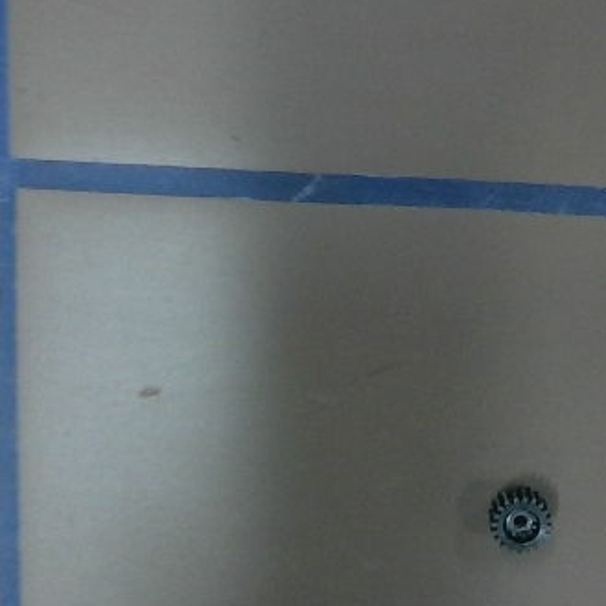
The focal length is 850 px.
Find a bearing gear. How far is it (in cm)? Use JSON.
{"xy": [520, 516], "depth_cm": 31.0}
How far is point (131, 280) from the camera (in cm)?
29.4
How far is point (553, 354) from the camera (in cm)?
30.1
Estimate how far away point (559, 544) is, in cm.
31.5
